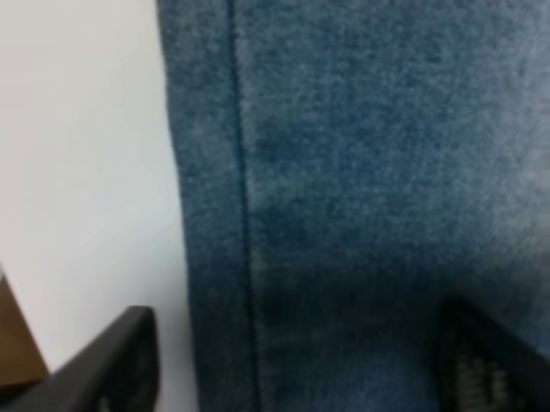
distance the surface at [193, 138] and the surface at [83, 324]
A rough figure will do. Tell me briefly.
Best guess: 5cm.
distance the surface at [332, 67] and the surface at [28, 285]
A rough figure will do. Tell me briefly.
Best guess: 8cm.
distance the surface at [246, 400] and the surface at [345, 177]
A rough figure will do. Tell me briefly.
Best guess: 6cm.
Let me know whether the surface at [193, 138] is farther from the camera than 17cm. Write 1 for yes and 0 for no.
0
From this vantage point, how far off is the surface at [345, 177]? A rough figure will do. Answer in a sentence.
It's 10cm away.
